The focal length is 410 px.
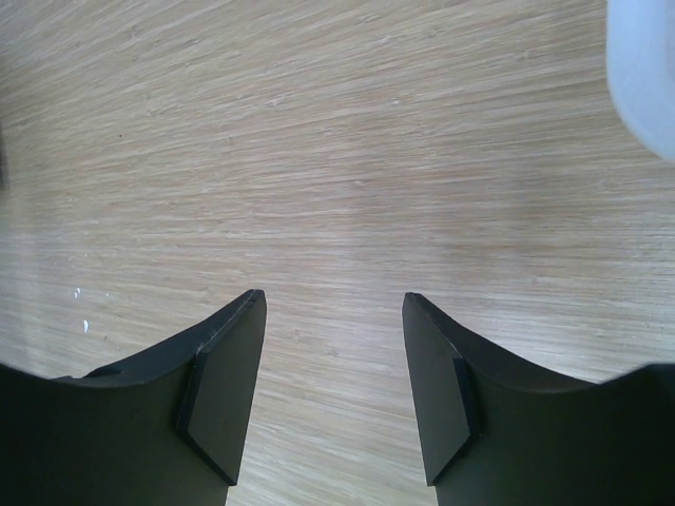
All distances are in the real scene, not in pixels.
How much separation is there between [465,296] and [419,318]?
0.462 ft

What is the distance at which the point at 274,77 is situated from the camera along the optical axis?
31.5cm

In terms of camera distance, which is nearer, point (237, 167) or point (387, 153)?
point (387, 153)

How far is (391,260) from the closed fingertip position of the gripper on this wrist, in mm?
133

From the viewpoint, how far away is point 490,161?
0.237 meters

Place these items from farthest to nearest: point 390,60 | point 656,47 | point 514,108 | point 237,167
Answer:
point 237,167 → point 390,60 → point 514,108 → point 656,47

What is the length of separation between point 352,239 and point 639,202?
0.543 feet

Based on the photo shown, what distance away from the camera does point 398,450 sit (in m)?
0.287

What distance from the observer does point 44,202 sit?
1.754ft

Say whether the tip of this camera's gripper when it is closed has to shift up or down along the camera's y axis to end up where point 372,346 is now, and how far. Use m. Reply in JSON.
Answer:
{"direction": "down", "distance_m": 0.048}

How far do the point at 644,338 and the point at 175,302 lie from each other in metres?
0.373

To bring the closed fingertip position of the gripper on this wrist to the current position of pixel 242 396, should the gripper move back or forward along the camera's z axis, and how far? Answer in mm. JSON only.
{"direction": "back", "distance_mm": 31}

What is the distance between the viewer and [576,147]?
0.701 feet

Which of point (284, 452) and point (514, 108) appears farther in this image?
point (284, 452)

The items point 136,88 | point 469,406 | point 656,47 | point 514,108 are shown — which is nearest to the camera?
point 469,406

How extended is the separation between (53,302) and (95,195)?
0.612ft

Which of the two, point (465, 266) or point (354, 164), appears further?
point (354, 164)

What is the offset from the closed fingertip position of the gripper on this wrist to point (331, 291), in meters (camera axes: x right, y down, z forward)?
(-0.003, 0.011, 0.155)

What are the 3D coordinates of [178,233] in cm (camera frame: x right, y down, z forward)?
(-15.3, -1.8, 39.2)

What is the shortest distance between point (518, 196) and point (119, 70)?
1.338ft

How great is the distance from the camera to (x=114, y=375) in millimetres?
70

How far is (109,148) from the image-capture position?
0.442 metres

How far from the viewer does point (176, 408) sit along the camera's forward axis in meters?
0.072

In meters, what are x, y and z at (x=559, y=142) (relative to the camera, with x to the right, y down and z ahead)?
(0.117, -0.058, 0.218)

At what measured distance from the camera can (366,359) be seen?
29.4 centimetres

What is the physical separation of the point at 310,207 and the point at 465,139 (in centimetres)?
12.0

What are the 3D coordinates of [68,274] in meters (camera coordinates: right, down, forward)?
(-0.343, 0.028, 0.517)
